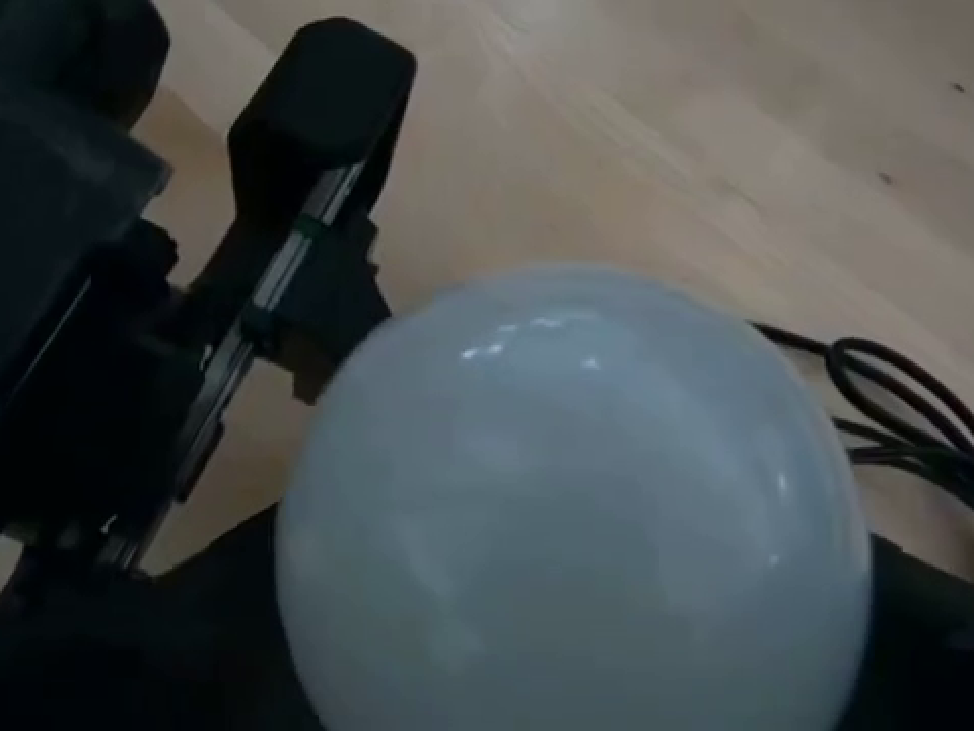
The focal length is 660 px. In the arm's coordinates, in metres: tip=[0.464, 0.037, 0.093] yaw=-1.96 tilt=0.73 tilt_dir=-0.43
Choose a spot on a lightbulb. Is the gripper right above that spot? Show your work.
Lightbulb: pixel (571, 510)
Where the gripper would land: (531, 482)
Gap right in the image ~ -0.003 m
Gap up in the image ~ -0.012 m
Image right, in the arm's axes = (cos(yaw), sin(yaw)) = (cos(-1.96), sin(-1.96)) = (-0.379, -0.925)
Image up, in the arm's axes = (-sin(yaw), cos(yaw)) = (0.925, -0.379)
Move = gap right * image right + gap up * image up = -0.003 * (-0.379, -0.925) + (-0.012) * (0.925, -0.379) = (-0.010, 0.007) m
Target = tip + move = (0.464, 0.037) + (-0.010, 0.007) = (0.454, 0.044) m
Distance to move = sqrt((-0.010)**2 + 0.007**2) = 0.012 m
Lined up (within 0.02 m)? 0.012 < 0.02, so yes
